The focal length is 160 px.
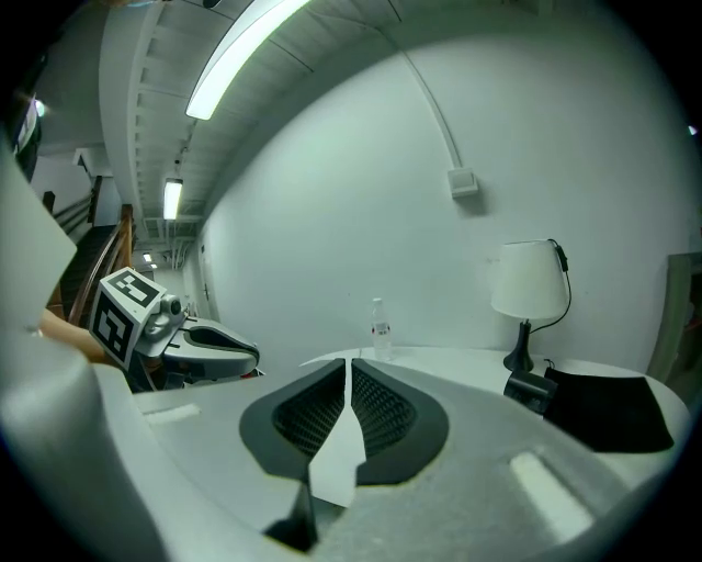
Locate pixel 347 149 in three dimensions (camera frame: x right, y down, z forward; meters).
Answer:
(-0.009, -0.598, 0.650)

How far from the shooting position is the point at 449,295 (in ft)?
1.713

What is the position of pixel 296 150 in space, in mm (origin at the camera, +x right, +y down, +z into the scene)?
(-314, -771, 824)

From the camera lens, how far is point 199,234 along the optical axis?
2.631m

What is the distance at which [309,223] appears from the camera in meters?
0.830

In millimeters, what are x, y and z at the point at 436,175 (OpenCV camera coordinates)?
(302, -364, 483)

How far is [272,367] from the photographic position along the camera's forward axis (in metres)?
1.326

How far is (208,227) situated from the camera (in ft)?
6.763

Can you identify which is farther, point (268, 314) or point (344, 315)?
point (268, 314)

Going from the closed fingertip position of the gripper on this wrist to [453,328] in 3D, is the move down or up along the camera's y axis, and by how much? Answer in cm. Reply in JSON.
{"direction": "down", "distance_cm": 12.2}

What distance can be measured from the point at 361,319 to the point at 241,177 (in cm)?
165.4

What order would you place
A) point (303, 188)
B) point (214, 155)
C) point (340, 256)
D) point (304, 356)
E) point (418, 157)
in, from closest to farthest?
1. point (418, 157)
2. point (340, 256)
3. point (303, 188)
4. point (304, 356)
5. point (214, 155)

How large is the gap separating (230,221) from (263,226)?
2.486ft

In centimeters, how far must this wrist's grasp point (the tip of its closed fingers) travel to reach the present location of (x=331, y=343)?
80.8

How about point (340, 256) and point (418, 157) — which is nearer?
point (418, 157)

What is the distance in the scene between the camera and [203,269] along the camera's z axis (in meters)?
2.569

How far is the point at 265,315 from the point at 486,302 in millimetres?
1371

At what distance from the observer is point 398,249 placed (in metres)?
0.601

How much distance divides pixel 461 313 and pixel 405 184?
50.1 centimetres

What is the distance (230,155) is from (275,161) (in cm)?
118.1

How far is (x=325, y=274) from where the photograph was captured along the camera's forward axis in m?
0.816

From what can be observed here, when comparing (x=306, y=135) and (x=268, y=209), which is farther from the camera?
(x=268, y=209)

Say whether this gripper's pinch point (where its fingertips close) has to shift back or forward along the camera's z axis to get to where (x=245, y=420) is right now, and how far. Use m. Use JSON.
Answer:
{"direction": "back", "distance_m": 0.068}

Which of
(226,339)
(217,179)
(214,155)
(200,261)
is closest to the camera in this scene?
(226,339)

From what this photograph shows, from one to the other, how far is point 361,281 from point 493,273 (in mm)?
492

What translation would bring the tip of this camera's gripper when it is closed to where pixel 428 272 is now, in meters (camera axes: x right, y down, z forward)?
(0.287, -0.077, 0.447)

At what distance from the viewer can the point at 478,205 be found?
428 mm
